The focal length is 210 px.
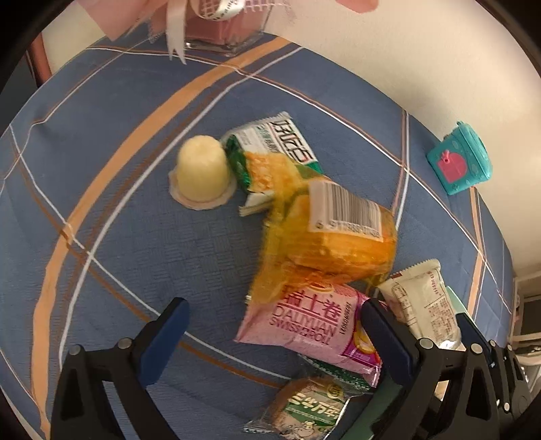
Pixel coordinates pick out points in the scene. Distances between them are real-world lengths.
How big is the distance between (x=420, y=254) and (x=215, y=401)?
0.220 metres

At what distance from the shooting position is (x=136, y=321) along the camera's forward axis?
0.343 feet

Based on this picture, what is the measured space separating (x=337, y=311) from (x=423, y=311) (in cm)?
6.9

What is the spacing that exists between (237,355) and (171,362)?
4.5cm

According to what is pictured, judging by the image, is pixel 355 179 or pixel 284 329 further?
pixel 355 179

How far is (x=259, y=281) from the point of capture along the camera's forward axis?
0.096m

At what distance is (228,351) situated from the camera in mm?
116

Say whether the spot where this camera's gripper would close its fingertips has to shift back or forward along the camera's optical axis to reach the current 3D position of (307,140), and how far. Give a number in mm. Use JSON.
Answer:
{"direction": "forward", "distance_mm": 35}

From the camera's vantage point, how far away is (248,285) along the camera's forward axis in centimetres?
12.9

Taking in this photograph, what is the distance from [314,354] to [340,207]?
0.254 ft

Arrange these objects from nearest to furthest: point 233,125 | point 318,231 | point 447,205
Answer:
point 318,231
point 233,125
point 447,205

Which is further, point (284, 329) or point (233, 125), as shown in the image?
point (233, 125)

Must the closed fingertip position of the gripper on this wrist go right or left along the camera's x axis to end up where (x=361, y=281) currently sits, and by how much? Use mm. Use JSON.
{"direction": "right", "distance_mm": 66}

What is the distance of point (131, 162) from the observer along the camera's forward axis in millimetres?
126

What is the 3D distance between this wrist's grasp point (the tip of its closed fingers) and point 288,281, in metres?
0.031

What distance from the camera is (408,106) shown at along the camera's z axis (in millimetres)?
244

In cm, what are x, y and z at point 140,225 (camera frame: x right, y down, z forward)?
(-9.0, -0.8, 11.9)

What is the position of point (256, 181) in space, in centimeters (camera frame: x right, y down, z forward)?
(-1.1, -3.4, 12.2)

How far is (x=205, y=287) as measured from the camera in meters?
0.122

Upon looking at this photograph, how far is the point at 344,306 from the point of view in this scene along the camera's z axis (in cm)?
10.7

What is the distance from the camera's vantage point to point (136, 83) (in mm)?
143

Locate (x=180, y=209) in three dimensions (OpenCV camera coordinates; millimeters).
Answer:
(-63, -19, 129)

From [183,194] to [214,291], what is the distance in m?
0.067

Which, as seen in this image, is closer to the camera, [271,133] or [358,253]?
[358,253]

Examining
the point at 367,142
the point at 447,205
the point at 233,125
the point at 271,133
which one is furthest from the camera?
the point at 447,205

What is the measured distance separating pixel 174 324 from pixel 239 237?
70mm

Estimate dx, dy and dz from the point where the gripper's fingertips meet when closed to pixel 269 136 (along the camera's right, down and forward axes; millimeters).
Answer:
(-3, -104, 1)
